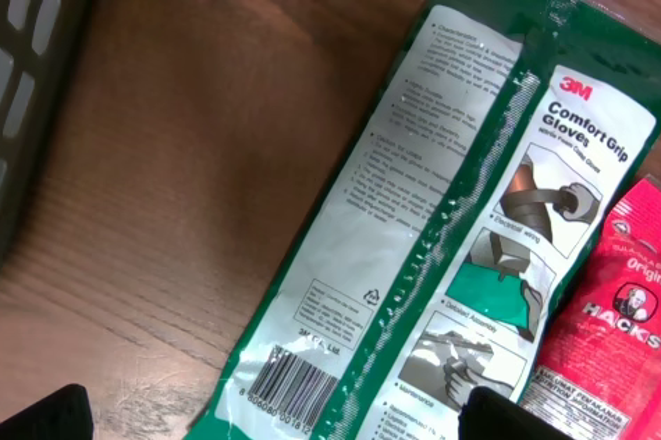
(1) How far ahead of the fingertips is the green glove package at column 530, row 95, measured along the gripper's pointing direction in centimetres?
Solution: Around 16.7 centimetres forward.
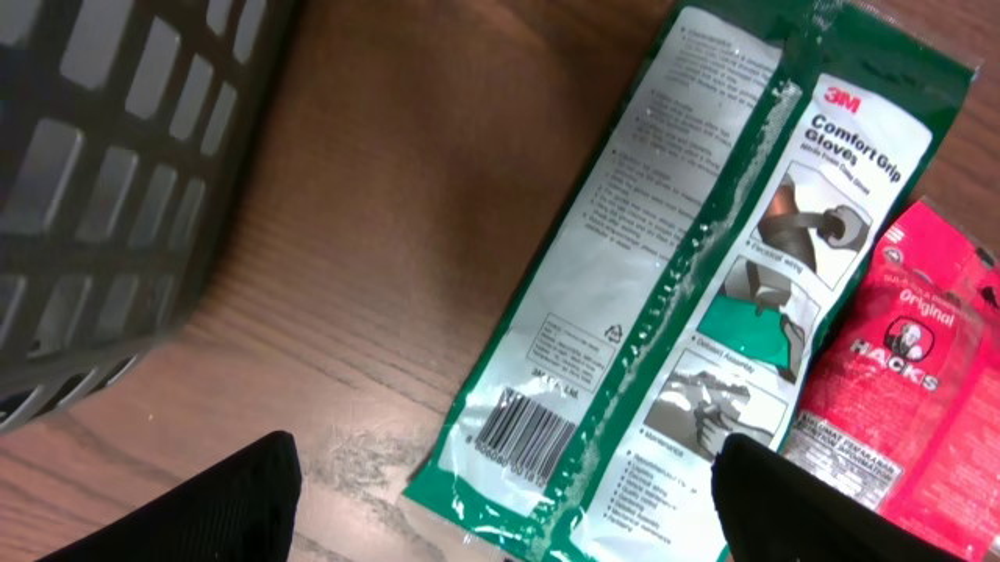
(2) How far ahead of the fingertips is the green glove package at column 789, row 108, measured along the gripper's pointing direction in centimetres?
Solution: Around 16.7 centimetres forward.
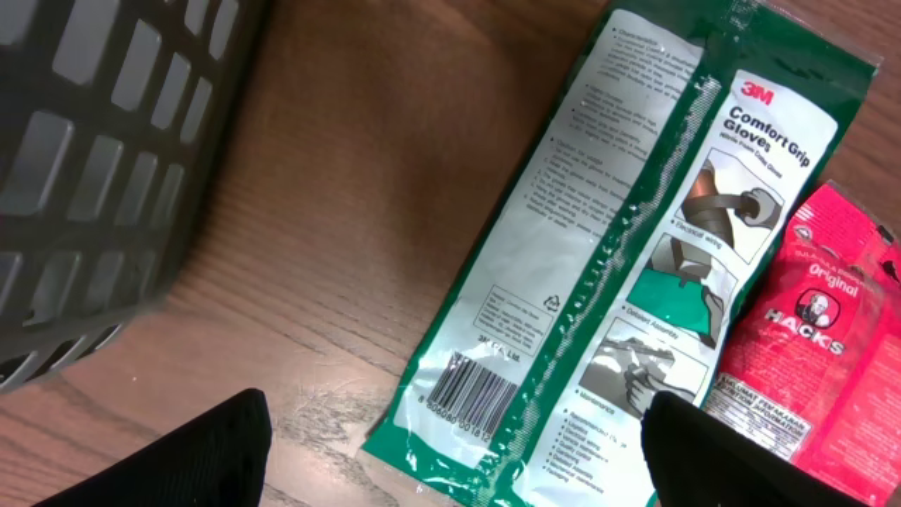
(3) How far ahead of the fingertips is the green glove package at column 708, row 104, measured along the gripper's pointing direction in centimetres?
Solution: Around 16.6 centimetres forward.
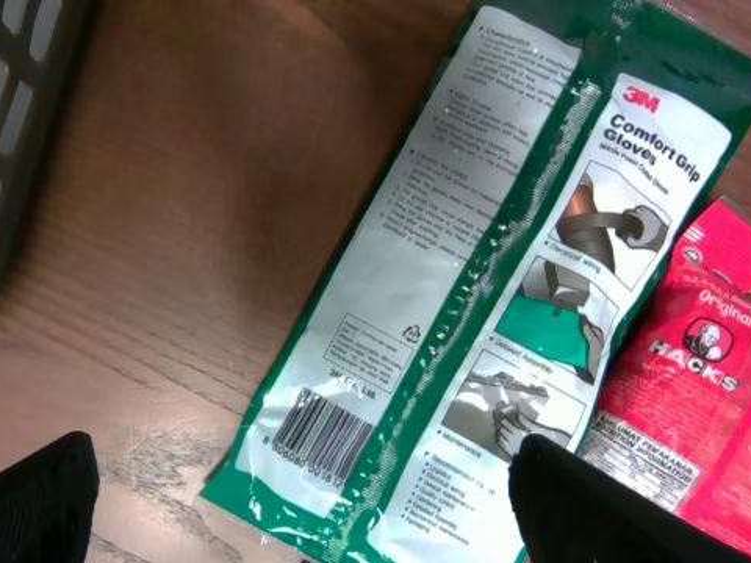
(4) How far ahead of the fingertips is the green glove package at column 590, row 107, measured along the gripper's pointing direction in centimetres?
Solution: Around 16.7 centimetres forward.
